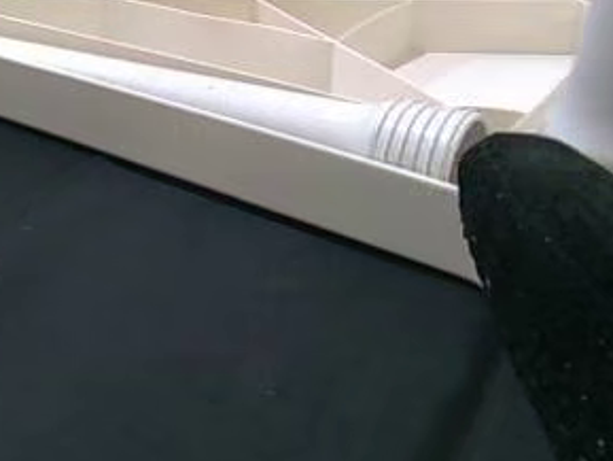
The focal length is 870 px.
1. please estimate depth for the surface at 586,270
Close to 7.9 cm.
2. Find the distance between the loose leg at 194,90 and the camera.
Roughly 35.6 cm from the viewpoint.
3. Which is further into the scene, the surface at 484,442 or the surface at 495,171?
The surface at 484,442 lies farther out.
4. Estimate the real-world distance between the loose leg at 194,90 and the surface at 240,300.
The distance is about 11.4 cm.
